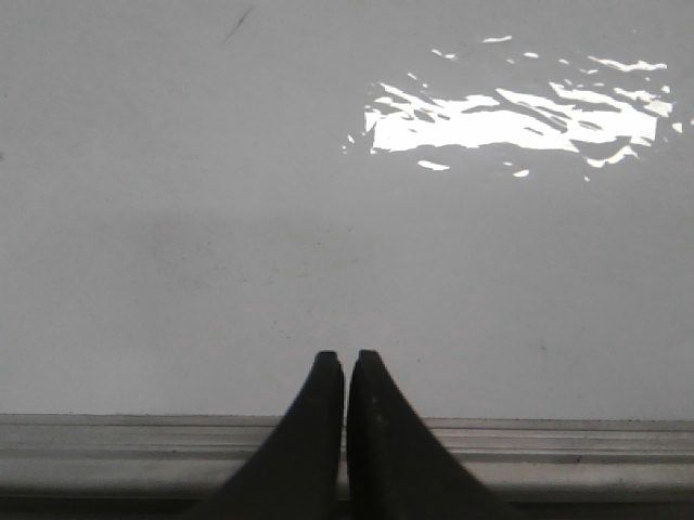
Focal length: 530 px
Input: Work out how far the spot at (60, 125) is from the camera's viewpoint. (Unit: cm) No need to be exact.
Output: 19
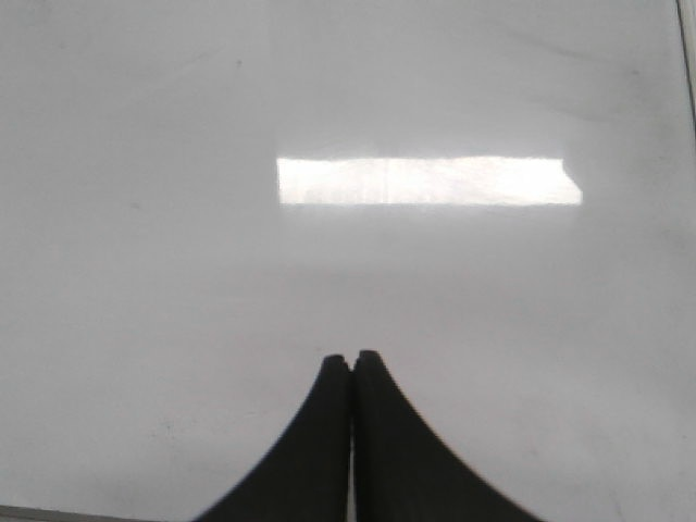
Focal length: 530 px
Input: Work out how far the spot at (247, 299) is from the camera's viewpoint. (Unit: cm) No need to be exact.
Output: 19
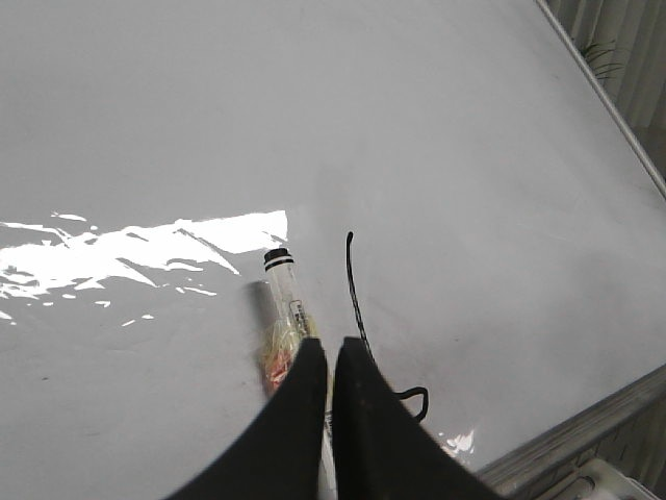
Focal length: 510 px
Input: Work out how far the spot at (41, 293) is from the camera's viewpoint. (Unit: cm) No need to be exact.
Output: 22
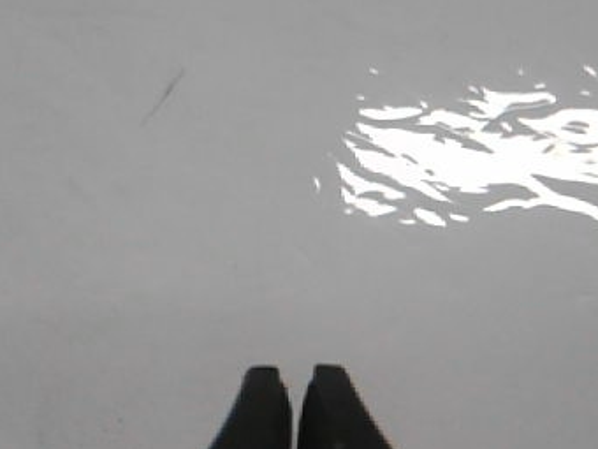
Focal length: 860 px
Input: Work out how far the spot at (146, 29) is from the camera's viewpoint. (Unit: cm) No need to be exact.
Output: 21
